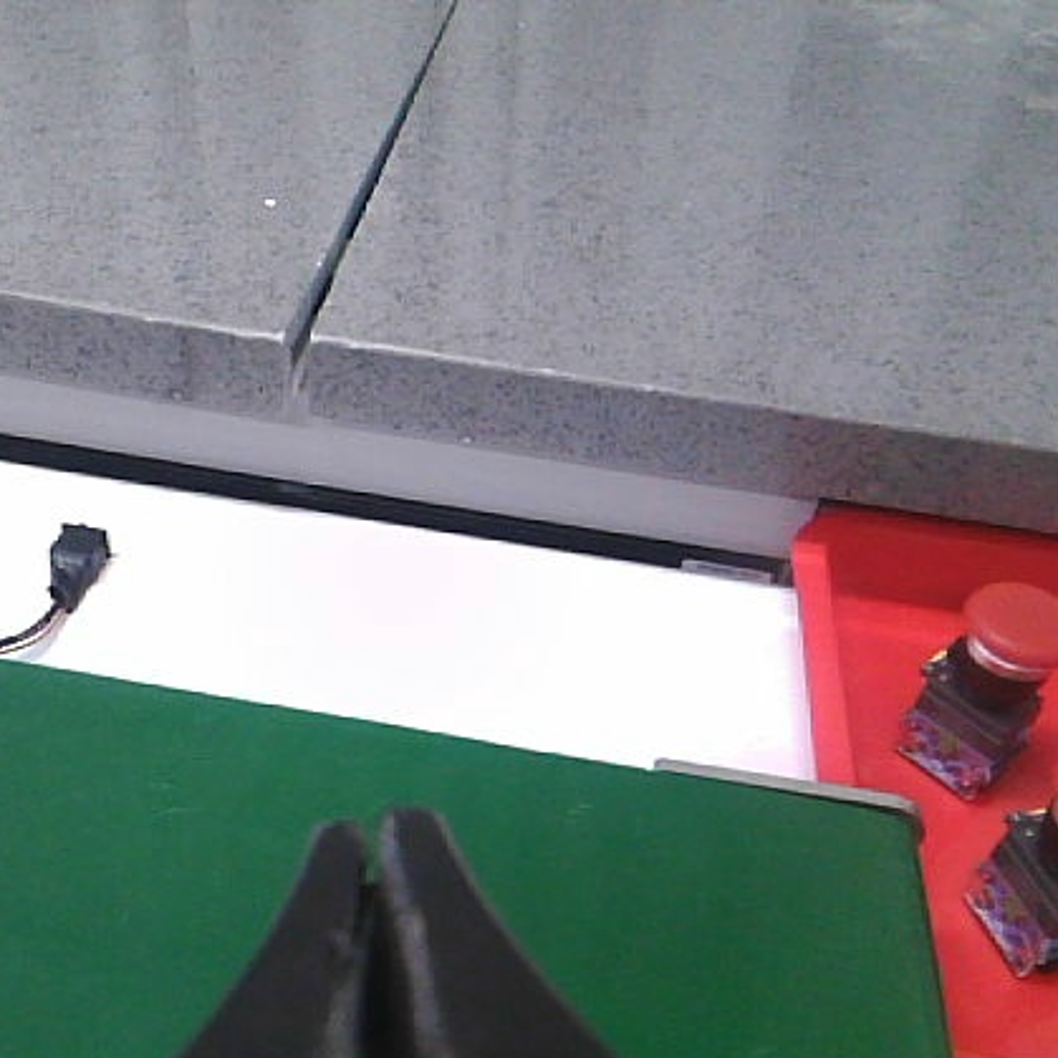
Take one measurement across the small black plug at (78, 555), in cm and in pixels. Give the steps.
Real size ≈ 3.5 cm
Edges: (53, 599), (94, 528)
Size in the image = √((94 − 53)² + (599 − 528)²) = 82 px
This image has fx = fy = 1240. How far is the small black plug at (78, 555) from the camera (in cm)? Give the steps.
Distance = focal length × real size ÷ size in the image = 1240 × 3.5 ÷ 82 = 52.9 cm
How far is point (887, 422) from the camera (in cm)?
46.9
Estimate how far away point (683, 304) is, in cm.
52.5
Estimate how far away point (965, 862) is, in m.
0.434
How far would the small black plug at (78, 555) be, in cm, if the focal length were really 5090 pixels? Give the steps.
Distance = focal length × real size ÷ size in the image = 5090 × 3.5 ÷ 82 = 217.3 cm
